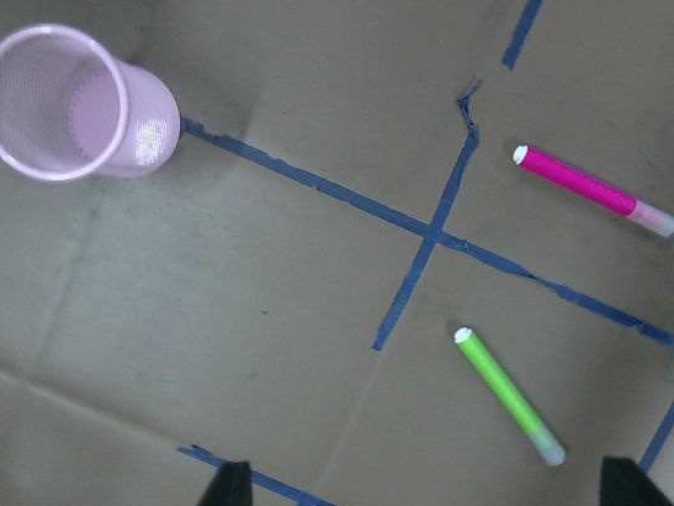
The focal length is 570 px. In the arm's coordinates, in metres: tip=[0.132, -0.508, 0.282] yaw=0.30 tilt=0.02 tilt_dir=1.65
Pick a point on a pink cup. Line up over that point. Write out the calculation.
Pink cup: pixel (73, 112)
Going straight down, the gripper lands at: (395, 314)
Gap right in the image ≈ -0.236 m
Gap up in the image ≈ 0.158 m
Image right, in the arm's axes = (cos(yaw), sin(yaw)) = (cos(0.30), sin(0.30)) = (0.955, 0.296)
Image up, in the arm's axes = (-sin(yaw), cos(yaw)) = (-0.296, 0.955)
Move = gap right · image right + gap up · image up = -0.236 · (0.955, 0.296) + 0.158 · (-0.296, 0.955) = (-0.272, 0.081) m
Goal = tip + move = (0.132, -0.508) + (-0.272, 0.081) = (-0.140, -0.427) m
Distance to move = √((-0.272)² + 0.081²) = 0.284 m
Lined up before the move (within 0.02 m)? 0.284 ≥ 0.02, so no
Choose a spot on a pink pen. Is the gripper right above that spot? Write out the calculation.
Pink pen: pixel (527, 156)
Going straight down, the gripper lands at: (395, 314)
Gap right in the image ≈ 0.099 m
Gap up in the image ≈ 0.119 m
Image right, in the arm's axes = (cos(yaw), sin(yaw)) = (cos(0.30), sin(0.30)) = (0.955, 0.296)
Image up, in the arm's axes = (-sin(yaw), cos(yaw)) = (-0.296, 0.955)
Move = gap right · image right + gap up · image up = 0.099 · (0.955, 0.296) + 0.119 · (-0.296, 0.955) = (0.059, 0.143) m
Goal = tip + move = (0.132, -0.508) + (0.059, 0.143) = (0.191, -0.365) m
Distance to move = √(0.059² + 0.143²) = 0.155 m
Lined up (within 0.02 m)? 0.155 ≥ 0.02, so no
